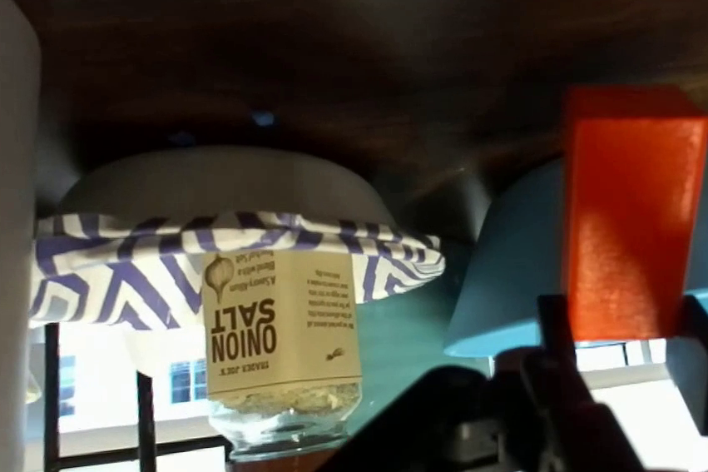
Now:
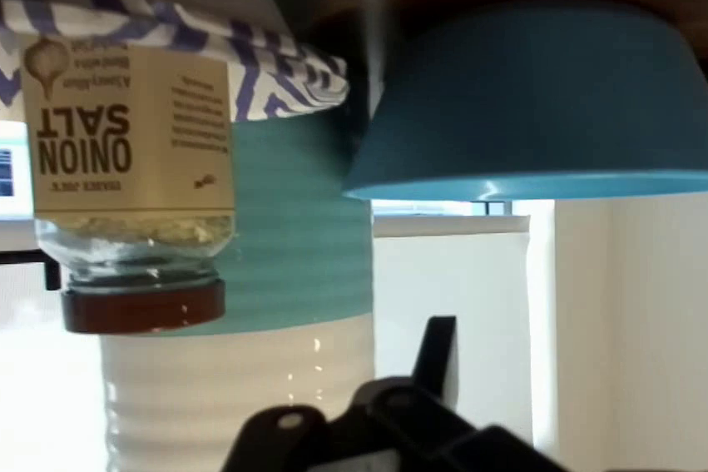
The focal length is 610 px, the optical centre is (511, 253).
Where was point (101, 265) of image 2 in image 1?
[255, 436]
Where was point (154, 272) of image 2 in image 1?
[296, 437]
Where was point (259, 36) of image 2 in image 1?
[361, 228]
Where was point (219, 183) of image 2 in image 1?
[347, 354]
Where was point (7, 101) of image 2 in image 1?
[196, 310]
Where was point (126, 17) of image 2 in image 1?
[263, 230]
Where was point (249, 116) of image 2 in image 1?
[374, 295]
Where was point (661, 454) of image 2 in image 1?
out of view
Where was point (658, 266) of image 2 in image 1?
out of view
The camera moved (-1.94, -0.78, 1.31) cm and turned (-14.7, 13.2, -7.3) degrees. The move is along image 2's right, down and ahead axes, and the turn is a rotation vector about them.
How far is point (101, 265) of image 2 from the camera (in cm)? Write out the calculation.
In image 1: (255, 436)
Lens distortion: small
Corrected for the turn = (255, 436) rotated by (14.7, -13.2, 7.3) degrees = (69, 241)
Parallax in x = 69 - 101 = -32 px
Pixels from centre = 69 - 511 = -442 px
Depth = (focal length · move right - pixels from centre · move ahead) / parallax = (610 · (-1.94) - (-442) · 1.31) / (-32) = (-1183.4 - (-579.02)) / (-32) = -604.38 / (-32) = 18.9 cm
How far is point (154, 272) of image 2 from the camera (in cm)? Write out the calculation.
In image 1: (296, 437)
Lens distortion: small
Corrected for the turn = (296, 437) rotated by (14.7, -13.2, 7.3) degrees = (119, 247)
Parallax in x = 119 - 154 = -35 px
Pixels from centre = 119 - 511 = -392 px
Depth = (focal length · move right - pixels from centre · move ahead) / parallax = (610 · (-1.94) - (-392) · 1.31) / (-35) = (-1183.4 - (-513.52)) / (-35) = -669.88 / (-35) = 19.1 cm
